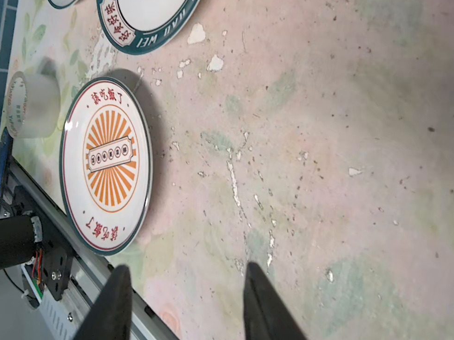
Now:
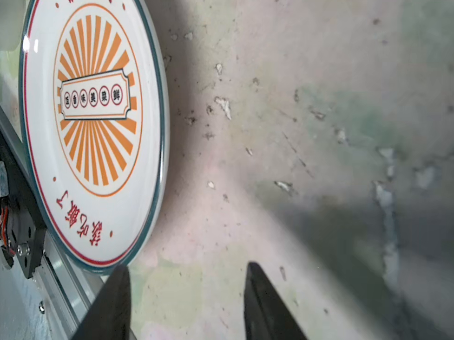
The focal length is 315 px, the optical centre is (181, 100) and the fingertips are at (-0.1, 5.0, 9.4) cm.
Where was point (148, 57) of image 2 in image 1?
[141, 128]
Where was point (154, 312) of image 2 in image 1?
[150, 270]
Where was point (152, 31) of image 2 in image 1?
[142, 116]
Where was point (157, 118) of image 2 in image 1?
[147, 159]
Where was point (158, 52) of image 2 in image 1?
[146, 125]
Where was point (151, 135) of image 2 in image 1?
[143, 169]
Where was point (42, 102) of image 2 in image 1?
[77, 162]
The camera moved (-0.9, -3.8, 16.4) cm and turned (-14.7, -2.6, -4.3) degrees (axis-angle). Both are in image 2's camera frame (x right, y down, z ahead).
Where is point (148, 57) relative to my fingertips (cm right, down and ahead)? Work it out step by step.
Match in image 1: (141, 128)
Lens distortion: small, but non-square pixels can throw off triangulation
Depth ≈ 13.6 cm
Right of the camera ≈ -1.4 cm
Down from the camera ≈ -1.7 cm
From the fingertips = (right, down, depth) - fingertips = (-1.4, -1.7, 13.6) - (-0.1, 5.0, 9.4) = (-1.3, -6.7, 4.2) cm
If I closed now, would that point be between the fingertips? no
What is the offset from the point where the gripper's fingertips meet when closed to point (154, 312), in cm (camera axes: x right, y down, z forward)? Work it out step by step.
Match in image 1: (150, 270)
Lens distortion: small
Corrected for the turn = (150, 270) rotated by (14.7, 2.6, 4.3) degrees = (158, 174)
Parallax in y = 174 - 312 = -138 px
Pixels from centre = 174 - 100 = 74 px
Depth = (focal length × move down - pixels from centre × move ahead) / parallax = (315 × (-3.8) - 74 × 16.4) / (-138) = (-1197 - 1213.6) / (-138) = -2410.6 / (-138) = 17.5 cm
Right of the camera ≈ -1.5 cm
Down from the camera ≈ 11.1 cm
From the fingertips = (right, down, depth) - fingertips = (-1.5, 11.1, 17.5) - (-0.1, 5.0, 9.4) = (-1.4, 6.1, 8.1) cm
If I closed now, would that point be between the fingertips? no
